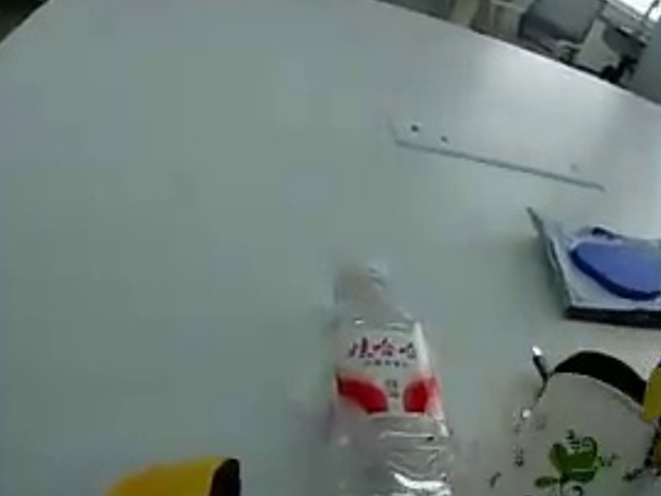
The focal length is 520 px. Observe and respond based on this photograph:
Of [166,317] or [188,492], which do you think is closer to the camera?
[188,492]

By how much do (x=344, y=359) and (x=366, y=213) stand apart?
197mm

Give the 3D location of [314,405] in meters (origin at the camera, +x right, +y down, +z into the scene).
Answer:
(-0.011, 0.081, 0.265)

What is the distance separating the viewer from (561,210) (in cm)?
51.3

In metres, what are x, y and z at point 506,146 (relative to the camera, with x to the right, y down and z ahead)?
(0.210, -0.124, 0.595)

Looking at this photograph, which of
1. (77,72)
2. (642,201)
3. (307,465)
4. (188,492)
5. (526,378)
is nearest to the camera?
(188,492)

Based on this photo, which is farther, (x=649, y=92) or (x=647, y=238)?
(x=649, y=92)

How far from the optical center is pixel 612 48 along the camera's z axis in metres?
2.678

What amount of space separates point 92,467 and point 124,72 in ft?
1.274

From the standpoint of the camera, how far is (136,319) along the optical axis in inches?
10.86

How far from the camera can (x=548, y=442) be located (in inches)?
7.78

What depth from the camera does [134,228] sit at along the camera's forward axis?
0.326m

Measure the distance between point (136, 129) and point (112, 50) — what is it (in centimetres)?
16.3

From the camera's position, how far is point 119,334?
266 mm

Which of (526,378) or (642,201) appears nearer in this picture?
(526,378)

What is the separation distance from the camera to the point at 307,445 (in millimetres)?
246

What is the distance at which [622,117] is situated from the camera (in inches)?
36.67

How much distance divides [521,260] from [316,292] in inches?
7.51

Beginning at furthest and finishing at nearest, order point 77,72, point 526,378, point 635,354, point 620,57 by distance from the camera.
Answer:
point 620,57
point 77,72
point 635,354
point 526,378

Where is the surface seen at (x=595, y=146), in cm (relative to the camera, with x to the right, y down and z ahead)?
(39.8, -15.7, 70.7)

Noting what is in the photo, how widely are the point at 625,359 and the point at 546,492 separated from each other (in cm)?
21.2

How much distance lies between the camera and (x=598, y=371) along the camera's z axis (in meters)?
0.324

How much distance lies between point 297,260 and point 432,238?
121mm
